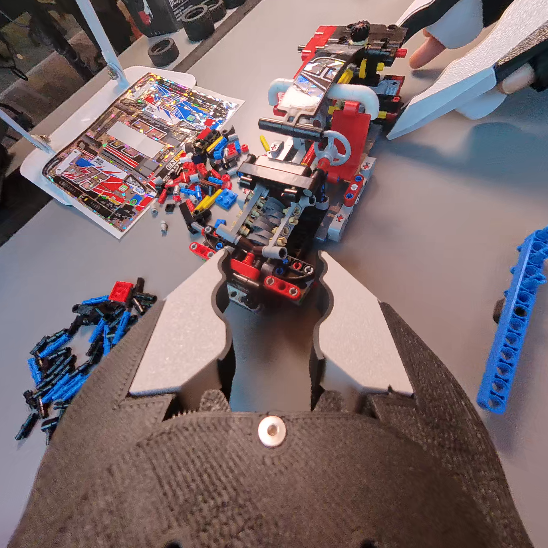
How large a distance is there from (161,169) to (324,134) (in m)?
0.19

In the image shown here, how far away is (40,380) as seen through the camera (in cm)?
17.4

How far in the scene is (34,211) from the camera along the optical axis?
26.7 cm

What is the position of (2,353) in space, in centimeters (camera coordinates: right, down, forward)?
(-23.3, 6.8, 19.7)

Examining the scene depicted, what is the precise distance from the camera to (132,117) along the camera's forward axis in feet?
0.92

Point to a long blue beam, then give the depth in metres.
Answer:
(516, 320), 0.116 metres

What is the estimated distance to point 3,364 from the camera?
19.3cm

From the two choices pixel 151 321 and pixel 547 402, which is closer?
pixel 151 321

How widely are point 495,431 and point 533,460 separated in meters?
0.02

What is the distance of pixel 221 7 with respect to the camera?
1.128 ft

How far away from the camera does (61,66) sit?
222.7 centimetres

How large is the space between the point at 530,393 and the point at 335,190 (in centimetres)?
16.1

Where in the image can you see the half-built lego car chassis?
(311,166)

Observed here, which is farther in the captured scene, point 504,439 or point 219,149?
point 219,149

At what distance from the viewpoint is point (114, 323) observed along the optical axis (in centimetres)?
18.0

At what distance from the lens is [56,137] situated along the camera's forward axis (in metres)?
0.31

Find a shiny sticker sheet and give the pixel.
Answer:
[133, 148]

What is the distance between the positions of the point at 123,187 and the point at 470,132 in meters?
0.32

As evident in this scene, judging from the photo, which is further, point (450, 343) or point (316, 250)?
point (316, 250)

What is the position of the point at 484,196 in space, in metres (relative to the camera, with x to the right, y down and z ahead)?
(0.146, -0.054, 0.160)
